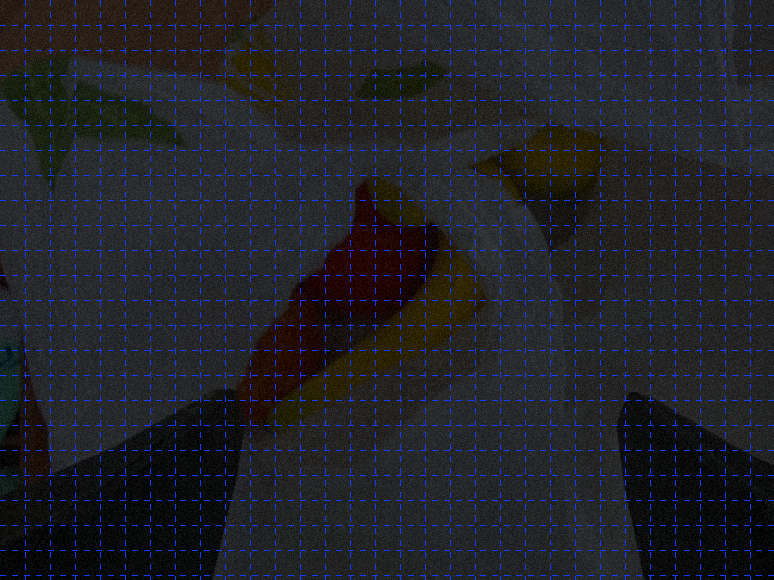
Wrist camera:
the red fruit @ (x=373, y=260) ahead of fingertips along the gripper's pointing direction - 162 millimetres
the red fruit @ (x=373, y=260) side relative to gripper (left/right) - left
